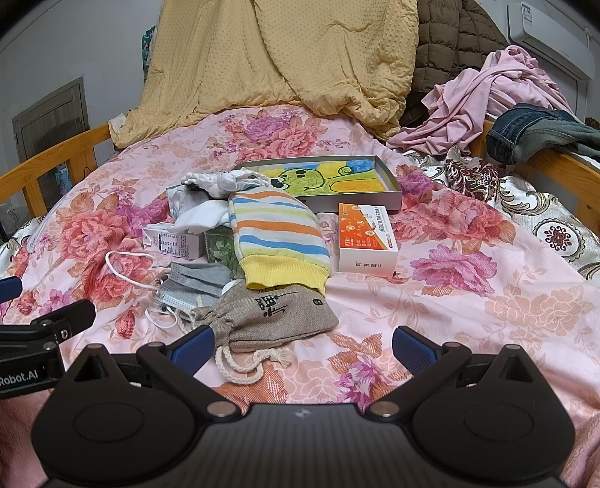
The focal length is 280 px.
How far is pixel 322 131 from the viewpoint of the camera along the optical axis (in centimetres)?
80.9

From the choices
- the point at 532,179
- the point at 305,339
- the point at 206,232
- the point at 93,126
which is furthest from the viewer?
the point at 93,126

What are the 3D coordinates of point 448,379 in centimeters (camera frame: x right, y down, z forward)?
(4.1, 3.4, 6.6)

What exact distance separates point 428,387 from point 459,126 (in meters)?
0.716

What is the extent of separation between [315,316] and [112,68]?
177.2 centimetres

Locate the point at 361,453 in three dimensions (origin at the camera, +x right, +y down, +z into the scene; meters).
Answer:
(0.011, 0.036, 0.042)

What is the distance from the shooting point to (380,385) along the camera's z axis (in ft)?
0.709

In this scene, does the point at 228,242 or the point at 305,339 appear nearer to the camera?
the point at 305,339

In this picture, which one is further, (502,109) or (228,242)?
(502,109)

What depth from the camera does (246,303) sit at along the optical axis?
250mm

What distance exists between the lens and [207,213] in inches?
13.54

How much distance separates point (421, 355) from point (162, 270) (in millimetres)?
331

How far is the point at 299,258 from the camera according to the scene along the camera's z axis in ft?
1.044

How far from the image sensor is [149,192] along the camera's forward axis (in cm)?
53.2

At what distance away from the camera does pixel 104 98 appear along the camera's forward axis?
3.660 feet

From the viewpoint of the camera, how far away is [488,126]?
1.675 ft

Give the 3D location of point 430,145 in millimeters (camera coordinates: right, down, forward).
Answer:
(316, -287, 604)

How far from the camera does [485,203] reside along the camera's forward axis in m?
0.374

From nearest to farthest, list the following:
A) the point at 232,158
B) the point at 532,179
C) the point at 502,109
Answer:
the point at 532,179 < the point at 502,109 < the point at 232,158

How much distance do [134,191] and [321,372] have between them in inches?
20.49

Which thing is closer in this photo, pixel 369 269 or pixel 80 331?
pixel 80 331

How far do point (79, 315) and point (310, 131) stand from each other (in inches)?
32.39

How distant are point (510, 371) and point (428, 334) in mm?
189
